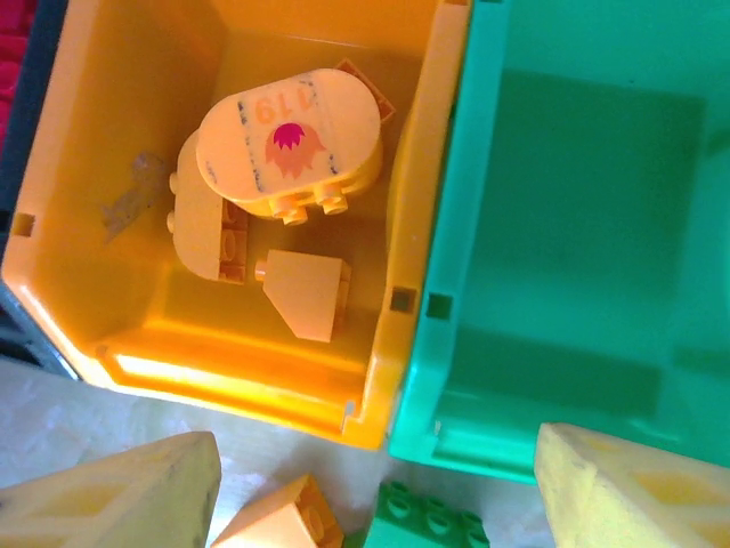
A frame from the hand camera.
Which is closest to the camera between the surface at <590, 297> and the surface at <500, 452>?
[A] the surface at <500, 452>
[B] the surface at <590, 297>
A
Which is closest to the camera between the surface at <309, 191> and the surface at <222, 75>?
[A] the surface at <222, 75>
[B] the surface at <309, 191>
B
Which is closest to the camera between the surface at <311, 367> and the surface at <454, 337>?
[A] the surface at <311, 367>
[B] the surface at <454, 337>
B
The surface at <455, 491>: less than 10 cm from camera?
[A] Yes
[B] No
B
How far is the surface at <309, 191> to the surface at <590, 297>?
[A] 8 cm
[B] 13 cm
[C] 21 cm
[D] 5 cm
B
